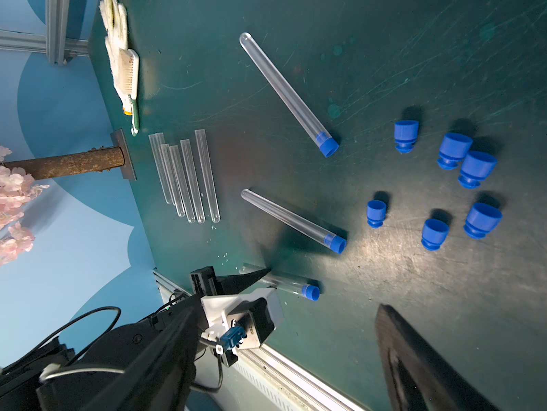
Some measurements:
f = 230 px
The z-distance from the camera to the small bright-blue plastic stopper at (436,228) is 0.167 meters.
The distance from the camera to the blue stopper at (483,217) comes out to 0.145 meters.
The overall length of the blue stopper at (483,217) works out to 0.022 meters.
